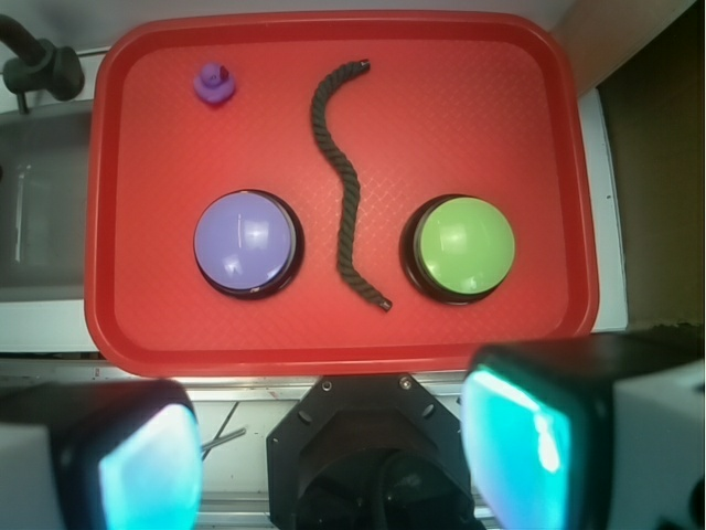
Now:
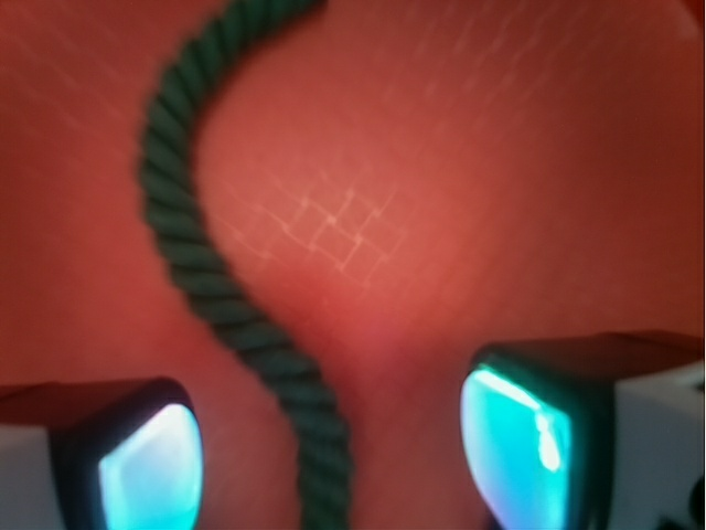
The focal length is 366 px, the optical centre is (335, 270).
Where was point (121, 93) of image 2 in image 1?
[304, 90]
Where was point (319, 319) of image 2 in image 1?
[354, 162]
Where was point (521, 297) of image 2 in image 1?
[421, 167]
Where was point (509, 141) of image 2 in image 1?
[424, 119]
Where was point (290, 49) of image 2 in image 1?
[357, 84]
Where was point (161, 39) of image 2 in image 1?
[318, 76]
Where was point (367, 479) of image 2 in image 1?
[362, 214]
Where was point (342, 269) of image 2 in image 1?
[364, 149]
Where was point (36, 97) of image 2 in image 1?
[277, 86]
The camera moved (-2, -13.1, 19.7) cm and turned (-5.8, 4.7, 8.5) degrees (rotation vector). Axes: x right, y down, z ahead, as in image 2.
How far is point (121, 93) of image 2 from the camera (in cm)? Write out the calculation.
Match in image 1: (304, 90)
Lens distortion: too large to triangulate
Depth by eye ≈ 9.1 cm
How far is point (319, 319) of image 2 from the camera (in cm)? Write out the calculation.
Match in image 1: (354, 162)
Lens distortion: small
Corrected for the turn = (354, 162) rotated by (5.8, -4.7, -8.5) degrees = (305, 121)
Disparity in y = 121 - 319 = -198 px
Pixels from centre = 121 - 270 = -149 px
Depth = (focal length · move down - pixels from centre · move ahead) / disparity = (366 · (-13.1) - (-149) · 19.7) / (-198) = (-4794.6 - (-2935.3)) / (-198) = -1859.3 / (-198) = 9.4 cm
